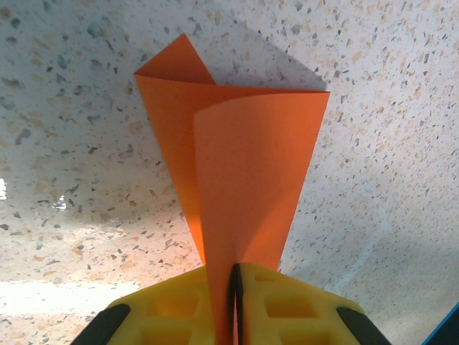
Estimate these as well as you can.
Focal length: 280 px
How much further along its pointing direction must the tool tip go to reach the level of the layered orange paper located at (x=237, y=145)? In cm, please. About 1.3 centimeters along the axis.
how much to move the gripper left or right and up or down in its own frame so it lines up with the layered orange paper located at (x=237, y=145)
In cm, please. Move the gripper 0.1 centimeters to the right and 4.1 centimeters up.
